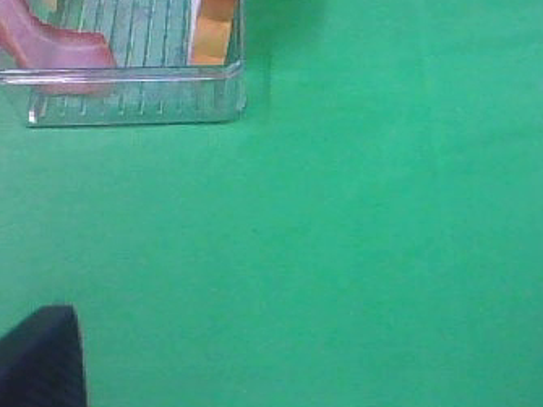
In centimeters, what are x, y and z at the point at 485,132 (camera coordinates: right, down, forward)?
(12.2, -4.0, 45.4)

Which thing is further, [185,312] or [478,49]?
[478,49]

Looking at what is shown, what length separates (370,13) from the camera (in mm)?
515

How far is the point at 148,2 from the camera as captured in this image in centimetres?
52.4

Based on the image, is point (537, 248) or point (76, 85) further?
point (76, 85)

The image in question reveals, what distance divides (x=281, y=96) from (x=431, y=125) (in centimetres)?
9.0

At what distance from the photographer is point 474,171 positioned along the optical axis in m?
0.439

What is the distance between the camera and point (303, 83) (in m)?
0.479

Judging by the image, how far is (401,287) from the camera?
39.8cm

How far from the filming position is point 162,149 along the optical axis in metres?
0.452

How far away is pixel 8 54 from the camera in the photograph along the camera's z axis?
44.9 cm

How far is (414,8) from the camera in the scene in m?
0.516

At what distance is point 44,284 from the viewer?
1.329 feet

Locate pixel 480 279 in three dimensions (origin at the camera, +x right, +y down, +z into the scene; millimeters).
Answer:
(103, 37, 399)

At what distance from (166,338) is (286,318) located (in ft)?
0.185

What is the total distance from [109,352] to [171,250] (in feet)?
0.193

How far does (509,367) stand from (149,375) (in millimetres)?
163

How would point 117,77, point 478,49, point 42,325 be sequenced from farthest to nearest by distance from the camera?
point 478,49
point 117,77
point 42,325

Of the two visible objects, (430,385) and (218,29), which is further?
(218,29)

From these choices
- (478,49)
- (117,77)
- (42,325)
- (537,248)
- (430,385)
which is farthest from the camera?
(478,49)

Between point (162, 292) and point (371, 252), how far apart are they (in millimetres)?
105

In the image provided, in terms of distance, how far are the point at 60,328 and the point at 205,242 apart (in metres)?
0.306

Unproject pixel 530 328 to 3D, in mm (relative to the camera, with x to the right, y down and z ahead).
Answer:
(122, 59, 383)
